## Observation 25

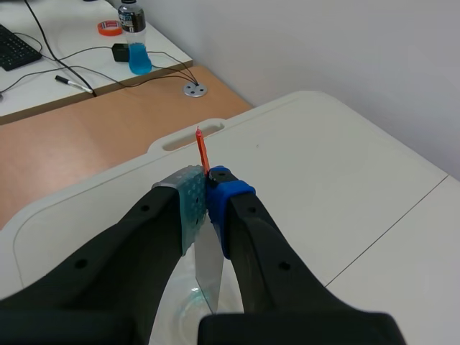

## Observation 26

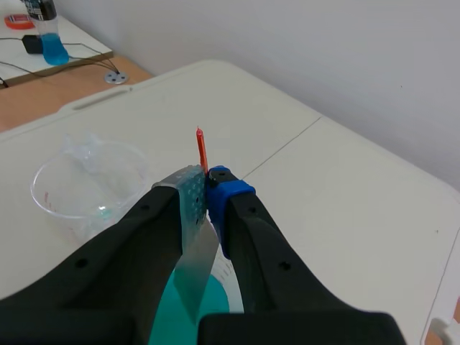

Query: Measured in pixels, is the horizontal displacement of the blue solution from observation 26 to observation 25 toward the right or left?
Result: Right.
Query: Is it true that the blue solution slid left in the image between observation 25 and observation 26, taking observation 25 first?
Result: Yes.
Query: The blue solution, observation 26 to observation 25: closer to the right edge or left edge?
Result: Right edge.
